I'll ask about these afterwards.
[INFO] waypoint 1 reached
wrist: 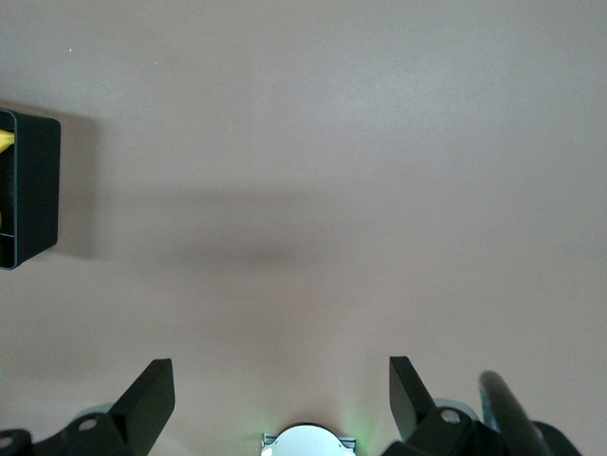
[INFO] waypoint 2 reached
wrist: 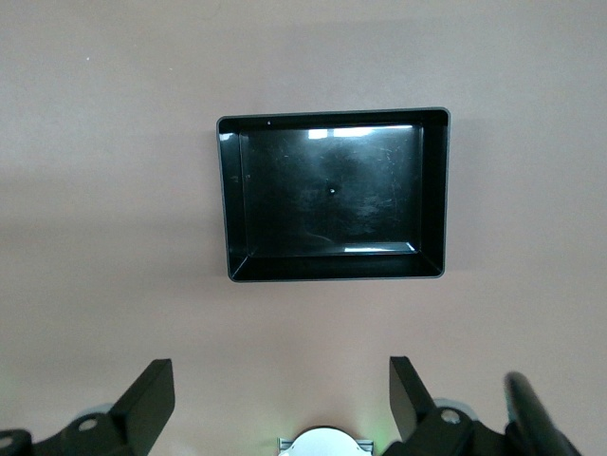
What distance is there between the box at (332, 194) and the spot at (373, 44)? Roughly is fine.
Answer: around 25 cm
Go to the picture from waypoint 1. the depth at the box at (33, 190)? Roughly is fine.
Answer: around 57 cm
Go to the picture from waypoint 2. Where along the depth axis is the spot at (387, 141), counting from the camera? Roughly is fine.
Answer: around 60 cm
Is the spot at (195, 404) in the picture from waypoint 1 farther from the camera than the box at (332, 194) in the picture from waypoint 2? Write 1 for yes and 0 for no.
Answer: 1
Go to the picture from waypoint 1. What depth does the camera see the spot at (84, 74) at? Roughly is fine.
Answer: around 59 cm
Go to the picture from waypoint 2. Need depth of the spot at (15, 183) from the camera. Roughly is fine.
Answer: around 64 cm
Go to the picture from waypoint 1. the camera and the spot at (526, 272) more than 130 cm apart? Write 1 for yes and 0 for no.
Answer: 0
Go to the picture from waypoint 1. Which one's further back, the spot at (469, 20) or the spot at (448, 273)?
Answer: the spot at (448, 273)
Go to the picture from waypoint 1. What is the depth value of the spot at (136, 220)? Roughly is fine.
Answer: around 64 cm
